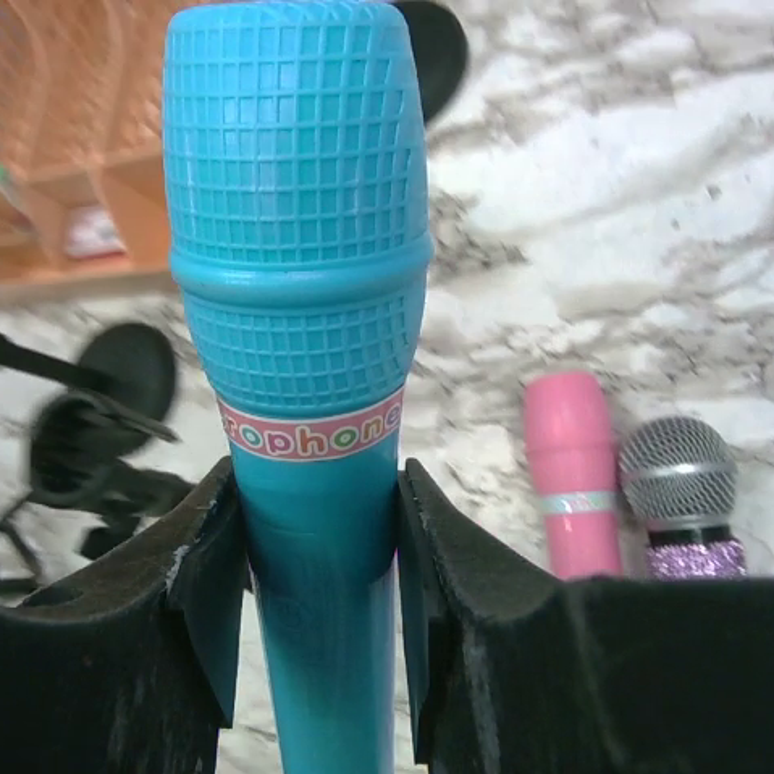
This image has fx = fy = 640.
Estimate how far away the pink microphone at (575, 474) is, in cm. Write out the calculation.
Actual span ~ 3.9 cm
Edges: (532, 477), (614, 472)
Span in pixels = sqrt((614 - 532)**2 + (477 - 472)**2) = 82 px
Depth = focal length * actual span / span in pixels = 640 * 3.9 / 82 = 30.4 cm
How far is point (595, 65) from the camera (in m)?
0.39
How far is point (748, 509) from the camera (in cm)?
30.5
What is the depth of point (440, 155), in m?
0.42
